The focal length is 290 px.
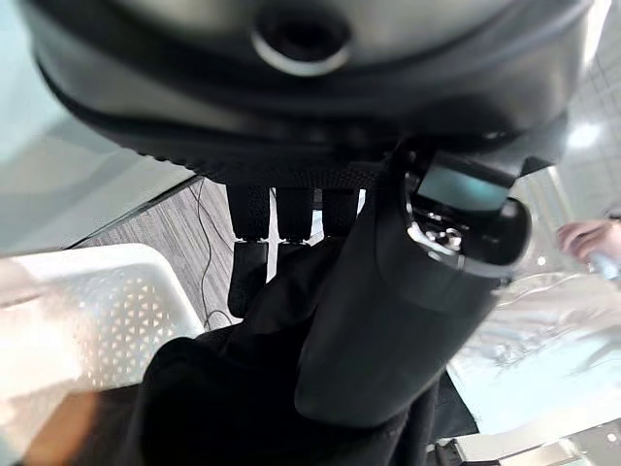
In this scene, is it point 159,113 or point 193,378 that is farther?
point 193,378

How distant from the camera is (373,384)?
7.2cm

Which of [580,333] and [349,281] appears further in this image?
[580,333]

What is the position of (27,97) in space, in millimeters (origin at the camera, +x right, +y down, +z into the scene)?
(-101, -50, 98)

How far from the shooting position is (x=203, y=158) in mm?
67

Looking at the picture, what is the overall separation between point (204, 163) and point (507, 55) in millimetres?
63

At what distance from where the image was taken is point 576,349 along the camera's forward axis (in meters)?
0.609

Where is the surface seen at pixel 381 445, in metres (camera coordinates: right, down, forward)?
(0.015, 0.054, 0.079)

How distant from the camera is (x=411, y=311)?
0.059 m

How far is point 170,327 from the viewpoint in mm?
297

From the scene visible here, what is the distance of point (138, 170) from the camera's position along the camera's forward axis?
15.9 cm

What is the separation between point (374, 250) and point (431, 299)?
0.015 m

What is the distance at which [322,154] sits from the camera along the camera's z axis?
0.213 feet

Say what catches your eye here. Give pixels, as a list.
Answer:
- black garment (243, 387)

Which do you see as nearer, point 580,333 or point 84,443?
point 84,443

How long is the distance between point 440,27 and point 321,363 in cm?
7.2

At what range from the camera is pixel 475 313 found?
6.0 cm

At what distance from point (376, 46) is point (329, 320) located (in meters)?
0.057
